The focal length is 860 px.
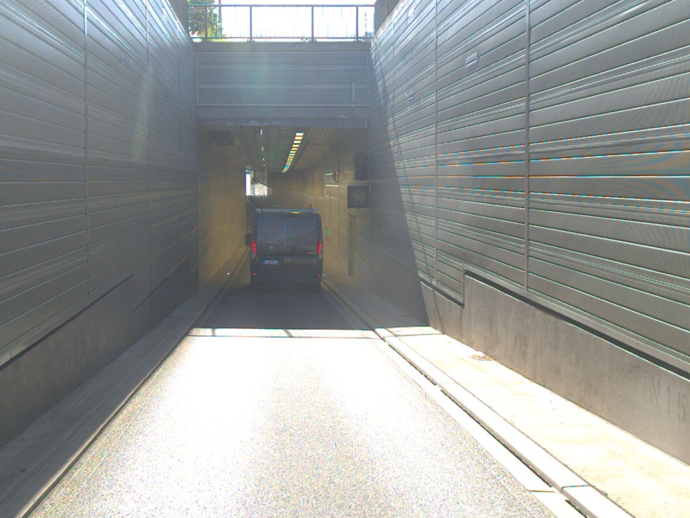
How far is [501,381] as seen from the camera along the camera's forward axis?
9.38m

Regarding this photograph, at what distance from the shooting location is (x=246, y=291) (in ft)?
76.9

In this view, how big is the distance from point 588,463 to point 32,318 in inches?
174

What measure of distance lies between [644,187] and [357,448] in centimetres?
294

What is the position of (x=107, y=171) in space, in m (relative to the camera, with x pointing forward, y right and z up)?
(10.22, -2.87, 1.01)

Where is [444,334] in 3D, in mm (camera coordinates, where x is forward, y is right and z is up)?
(13842, 1582, -1139)

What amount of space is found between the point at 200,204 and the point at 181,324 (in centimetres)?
1014

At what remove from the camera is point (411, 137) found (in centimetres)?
1740

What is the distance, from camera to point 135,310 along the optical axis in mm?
12295

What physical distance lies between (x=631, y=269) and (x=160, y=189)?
33.7 ft

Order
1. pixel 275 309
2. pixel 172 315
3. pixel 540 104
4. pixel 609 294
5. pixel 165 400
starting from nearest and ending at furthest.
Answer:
pixel 609 294
pixel 165 400
pixel 540 104
pixel 172 315
pixel 275 309

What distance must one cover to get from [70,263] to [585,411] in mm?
5017

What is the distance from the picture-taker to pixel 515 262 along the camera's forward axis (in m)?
10.3

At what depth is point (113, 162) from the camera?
1064 centimetres

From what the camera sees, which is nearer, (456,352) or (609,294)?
(609,294)

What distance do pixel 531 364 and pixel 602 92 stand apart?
11.1 ft

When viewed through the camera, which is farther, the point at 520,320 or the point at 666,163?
the point at 520,320

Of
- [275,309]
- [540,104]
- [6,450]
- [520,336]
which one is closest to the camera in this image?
[6,450]

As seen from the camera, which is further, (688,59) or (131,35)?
(131,35)

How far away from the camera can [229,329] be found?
1433 centimetres

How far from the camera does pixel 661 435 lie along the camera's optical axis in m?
6.62

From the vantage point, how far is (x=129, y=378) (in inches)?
356

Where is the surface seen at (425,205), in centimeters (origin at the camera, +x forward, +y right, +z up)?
(1589, 146, 94)
